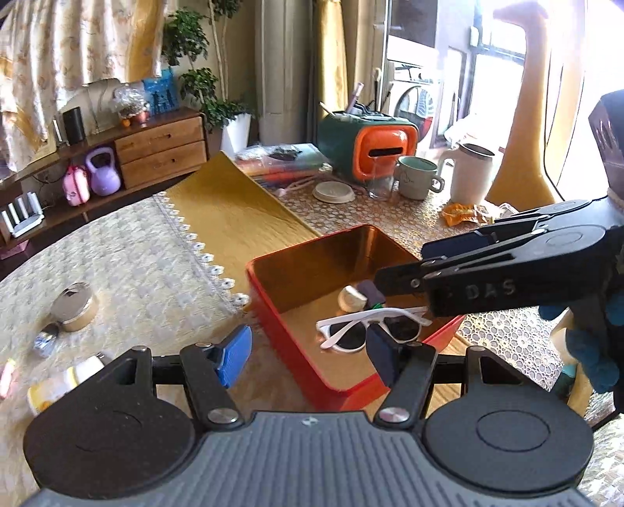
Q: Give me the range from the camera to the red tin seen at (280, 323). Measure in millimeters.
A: 252 mm.
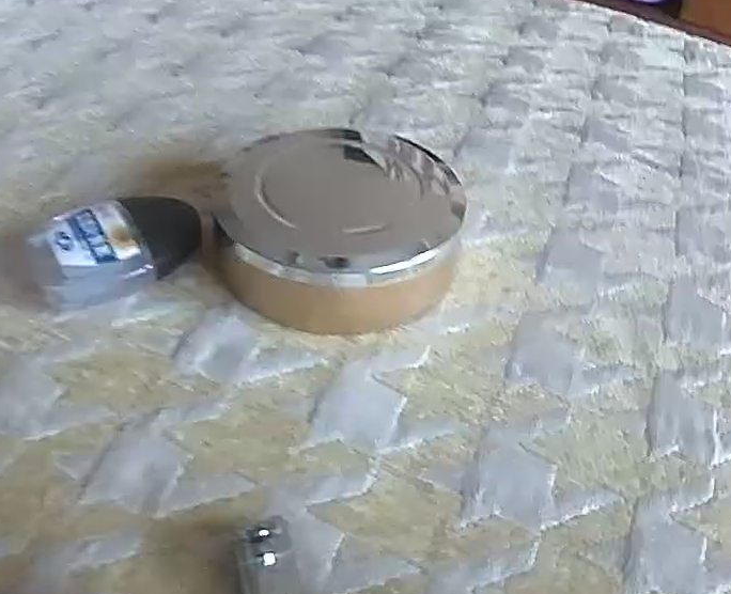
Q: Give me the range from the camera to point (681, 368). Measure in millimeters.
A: 223 mm.
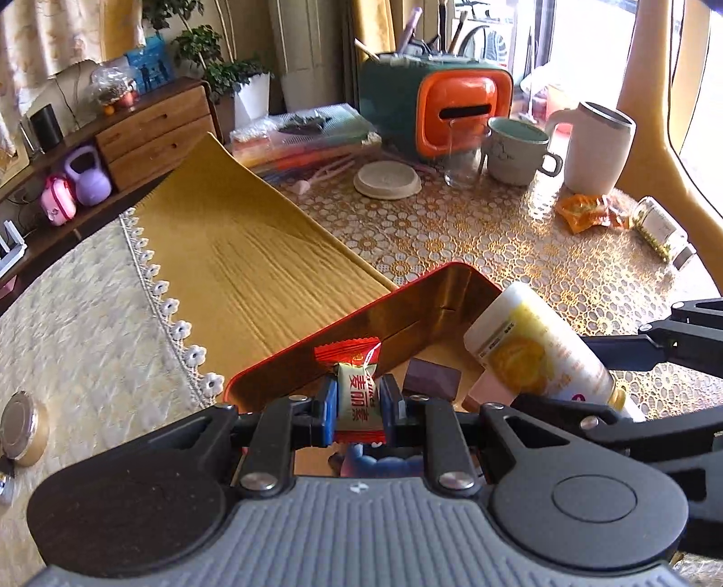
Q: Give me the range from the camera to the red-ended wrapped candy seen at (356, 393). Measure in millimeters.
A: 138 mm.
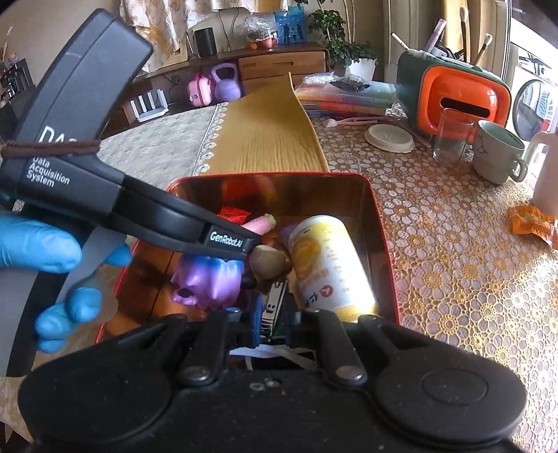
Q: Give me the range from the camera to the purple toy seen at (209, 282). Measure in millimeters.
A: 165 mm.
